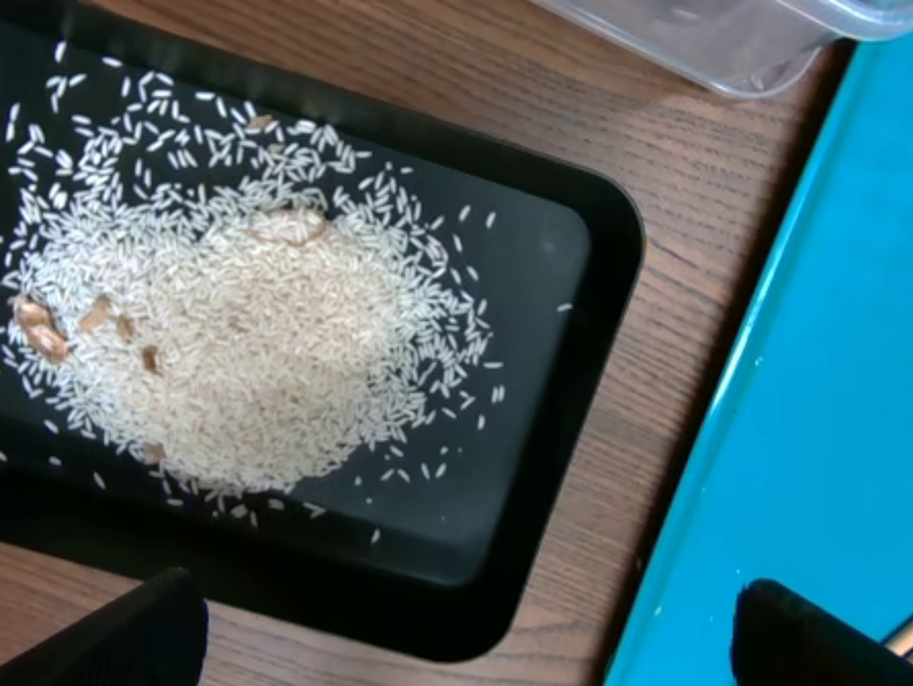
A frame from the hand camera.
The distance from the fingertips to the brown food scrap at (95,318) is 225 mm.
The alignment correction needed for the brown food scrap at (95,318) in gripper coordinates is 147 mm left and 23 mm down.
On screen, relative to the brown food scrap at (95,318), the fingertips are lower.
